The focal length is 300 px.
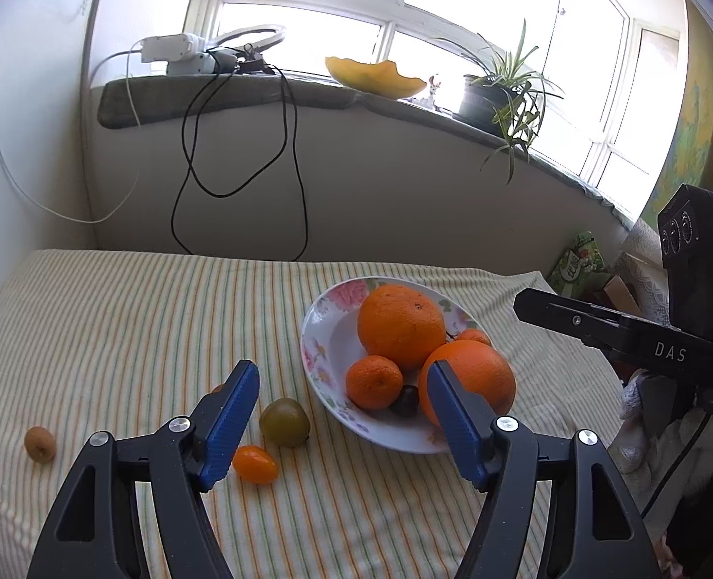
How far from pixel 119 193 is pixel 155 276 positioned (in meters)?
0.276

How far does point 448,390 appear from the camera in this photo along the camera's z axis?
0.093 metres

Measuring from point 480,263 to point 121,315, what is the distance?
715 millimetres

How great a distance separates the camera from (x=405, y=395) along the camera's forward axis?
8.19 inches

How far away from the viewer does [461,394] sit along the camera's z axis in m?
0.090

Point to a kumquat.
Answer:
[255, 464]

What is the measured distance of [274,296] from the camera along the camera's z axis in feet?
0.935

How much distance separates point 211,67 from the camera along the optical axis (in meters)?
0.337

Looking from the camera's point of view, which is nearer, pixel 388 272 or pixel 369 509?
pixel 369 509

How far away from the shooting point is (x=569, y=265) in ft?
2.385

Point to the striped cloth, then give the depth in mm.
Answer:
(105, 332), 192 mm

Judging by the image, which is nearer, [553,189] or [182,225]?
[182,225]

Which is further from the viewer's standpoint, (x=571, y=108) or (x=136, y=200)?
(x=571, y=108)

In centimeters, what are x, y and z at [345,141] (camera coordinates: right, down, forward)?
(-1.6, -23.5, 43.6)

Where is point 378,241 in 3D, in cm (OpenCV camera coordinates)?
(4.4, -9.4, 58.3)

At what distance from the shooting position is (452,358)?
181mm

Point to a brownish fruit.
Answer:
[40,443]

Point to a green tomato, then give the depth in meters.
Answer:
[284, 421], 0.168 meters

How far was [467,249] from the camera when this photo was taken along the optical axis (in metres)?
0.649

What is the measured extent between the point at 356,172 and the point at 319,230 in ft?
0.415

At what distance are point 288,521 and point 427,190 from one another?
0.540 metres
